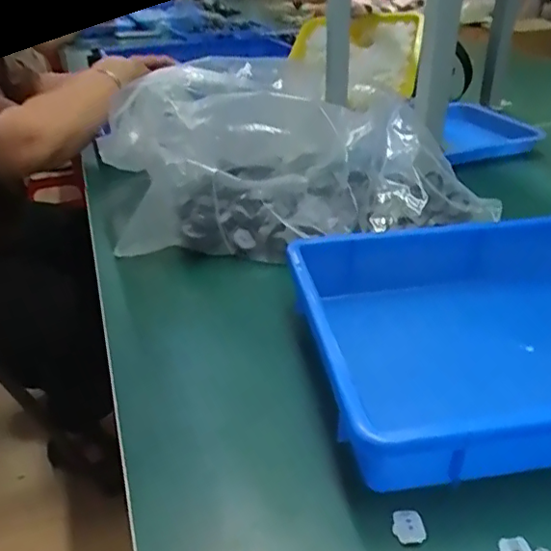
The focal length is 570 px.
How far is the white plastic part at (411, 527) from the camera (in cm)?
33.3
